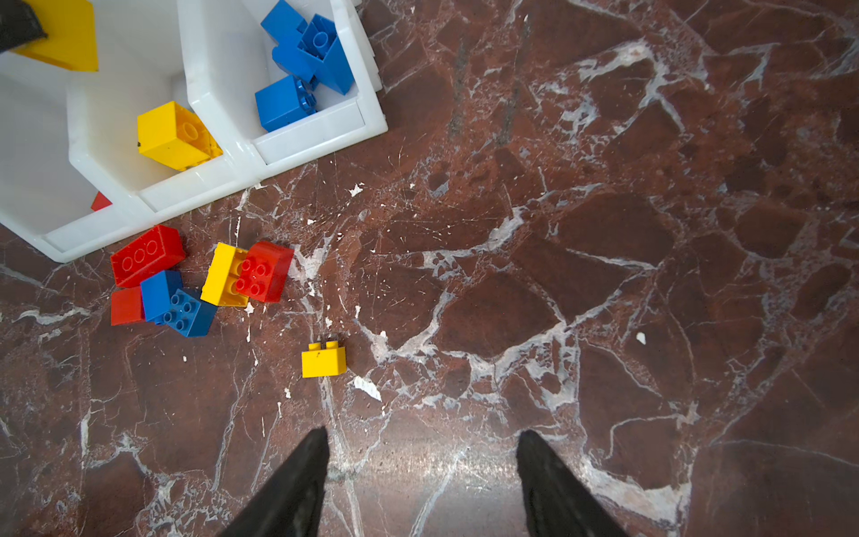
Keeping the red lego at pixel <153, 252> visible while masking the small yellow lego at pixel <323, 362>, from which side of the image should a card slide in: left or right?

Right.

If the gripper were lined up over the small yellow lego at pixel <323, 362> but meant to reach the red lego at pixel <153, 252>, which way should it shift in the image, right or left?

Left.

